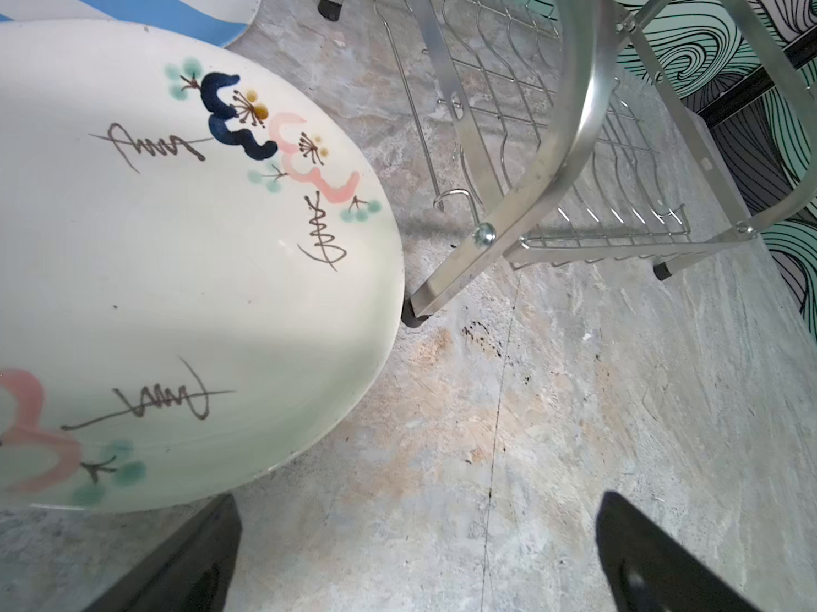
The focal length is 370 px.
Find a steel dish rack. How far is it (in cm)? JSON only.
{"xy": [563, 116], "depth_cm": 11.4}
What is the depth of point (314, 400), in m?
0.158
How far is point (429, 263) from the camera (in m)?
0.238
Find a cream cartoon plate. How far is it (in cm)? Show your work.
Pixel: (152, 258)
Edge pixels: (150, 28), (150, 507)
Size in pixels = 507 - 28 = 479 px
True size ~ 19.4 cm
Depth = focal length * true size / size in pixels = 370 * 19.4 / 479 = 15.0 cm
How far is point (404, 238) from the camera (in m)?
0.236
